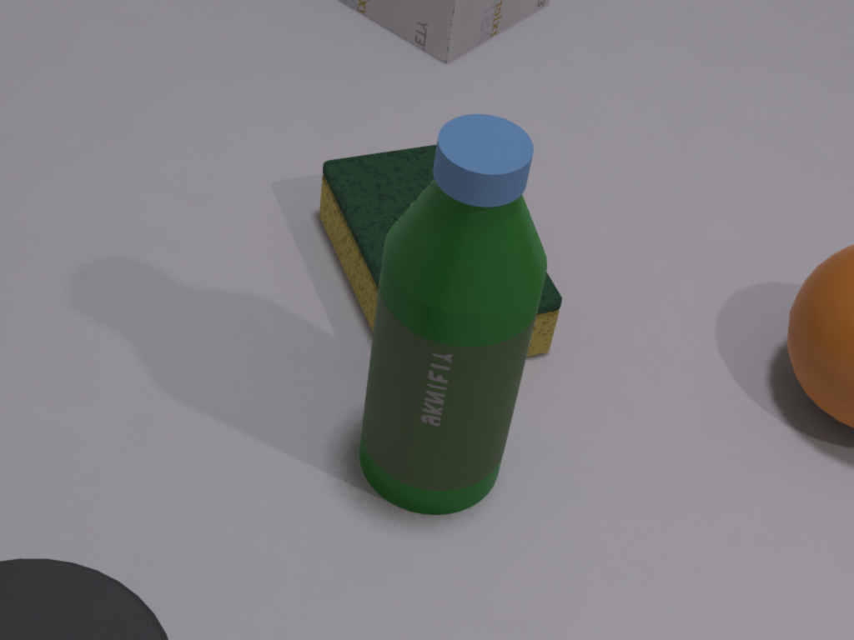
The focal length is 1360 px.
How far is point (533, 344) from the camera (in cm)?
57.0
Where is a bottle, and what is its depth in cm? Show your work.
Position in the image: (454, 322)
Endpoints: (378, 296), (532, 332)
Apparent span = √((532 − 378)² + (332 − 296)²) = 158 px
Physical span ≈ 5.3 cm
Distance from the camera = focal length × physical span / apparent span = 1360 × 5.3 / 158 = 45.6 cm
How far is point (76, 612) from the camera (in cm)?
35.0
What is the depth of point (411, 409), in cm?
47.6
